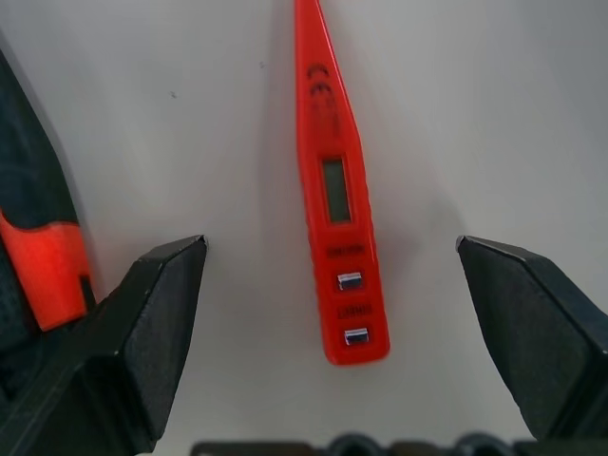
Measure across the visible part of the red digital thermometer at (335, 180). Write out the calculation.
Actual size ~ 1.6 cm
Opposite edges: (303, 185), (365, 176)
Size in the image = sqrt((365 - 303)**2 + (185 - 176)**2) = 63 px
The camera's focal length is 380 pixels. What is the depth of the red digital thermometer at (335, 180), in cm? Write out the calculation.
Distance = focal length * actual size / size in the image = 380 * 1.6 / 63 = 9.7 cm
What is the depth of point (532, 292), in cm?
7.1
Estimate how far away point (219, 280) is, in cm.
10.5
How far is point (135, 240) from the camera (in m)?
0.103
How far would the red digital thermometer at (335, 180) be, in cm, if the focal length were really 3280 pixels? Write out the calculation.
Distance = focal length * actual size / size in the image = 3280 * 1.6 / 63 = 83.3 cm
